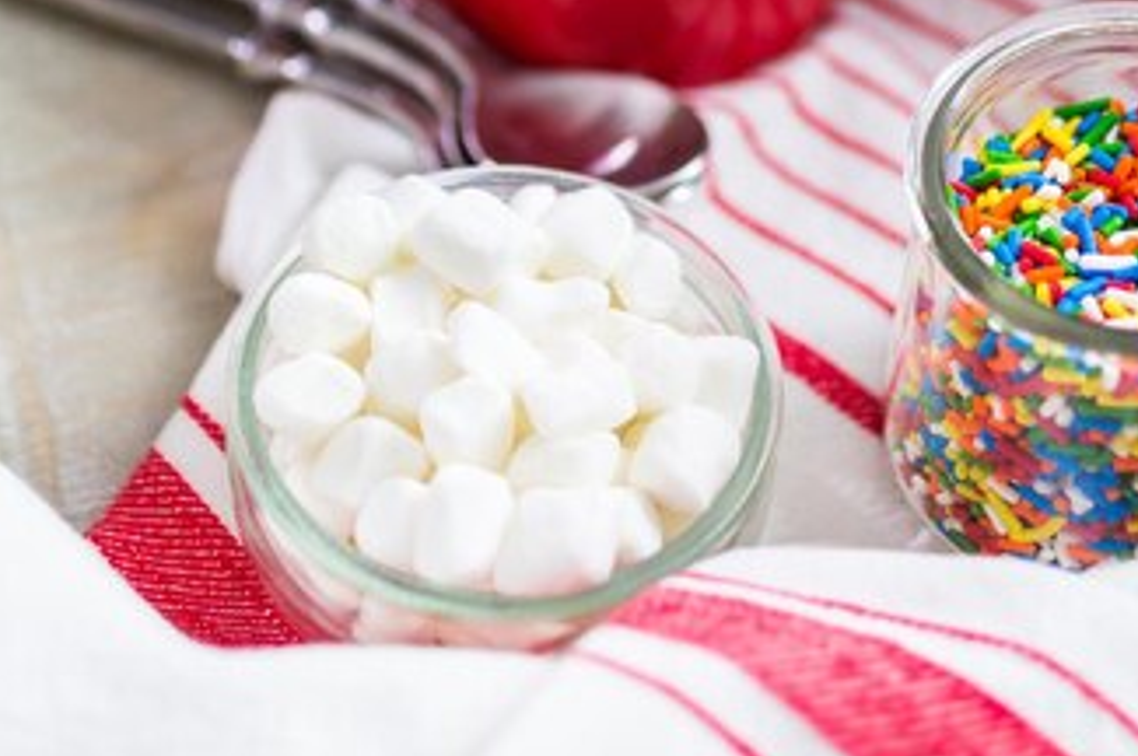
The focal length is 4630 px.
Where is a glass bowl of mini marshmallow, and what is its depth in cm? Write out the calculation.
Pixel: (495, 407)
Opposite edges: (236, 463), (775, 351)
Size in the image = sqrt((775 - 236)^2 + (463 - 351)^2) = 551 px
Real size ≈ 7.4 cm
Depth = focal length * real size / size in the image = 4630 * 7.4 / 551 = 62.2 cm
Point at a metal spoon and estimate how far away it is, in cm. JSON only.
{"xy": [481, 92], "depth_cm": 70.8}
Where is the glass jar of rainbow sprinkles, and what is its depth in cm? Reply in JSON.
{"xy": [1125, 285], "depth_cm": 61.9}
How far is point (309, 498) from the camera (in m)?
0.619
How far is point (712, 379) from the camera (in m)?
0.632
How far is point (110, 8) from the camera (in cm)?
72.3
